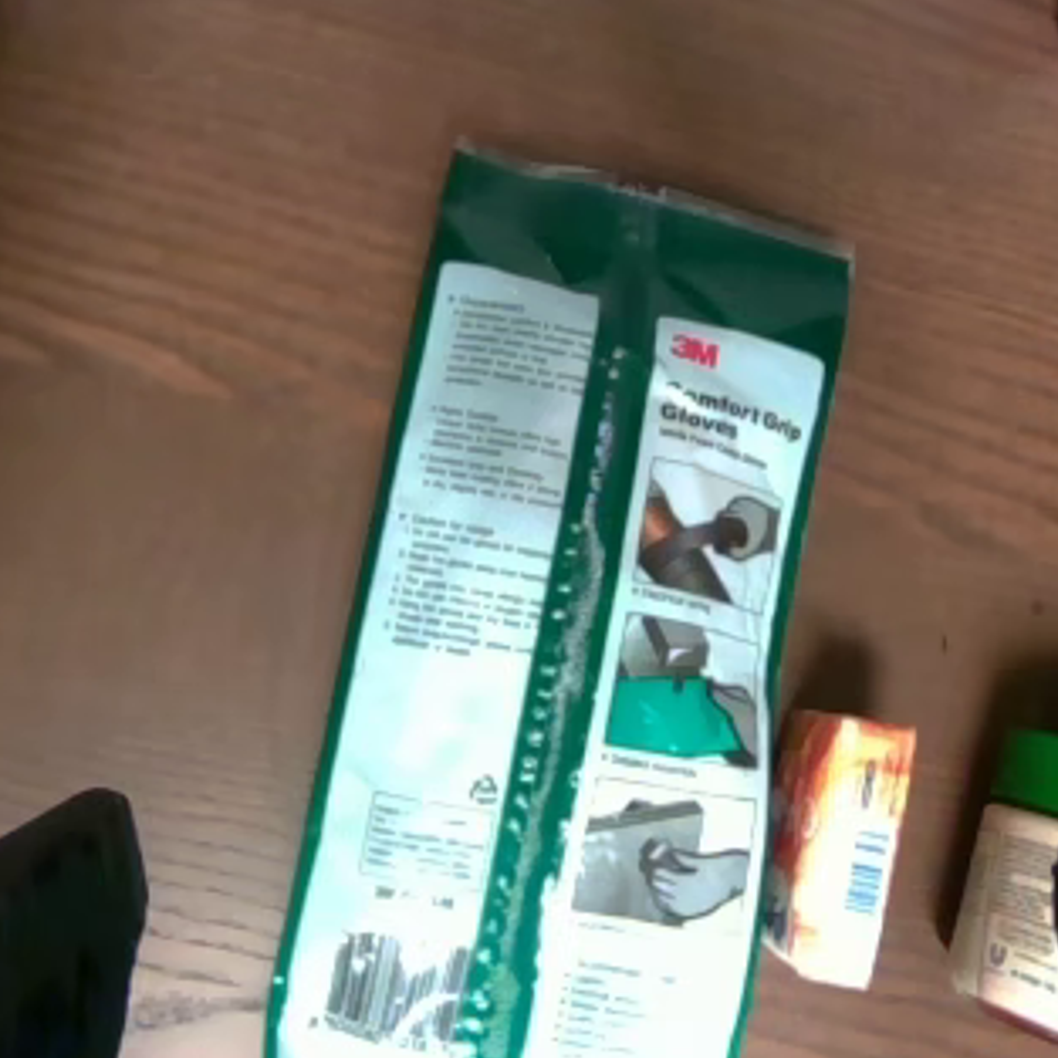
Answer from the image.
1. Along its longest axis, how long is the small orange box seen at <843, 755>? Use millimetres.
I make the small orange box seen at <843, 755> about 76 millimetres.
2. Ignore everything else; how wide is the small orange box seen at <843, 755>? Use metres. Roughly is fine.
About 0.03 metres across.
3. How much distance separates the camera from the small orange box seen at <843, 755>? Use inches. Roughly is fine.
13 inches or so.
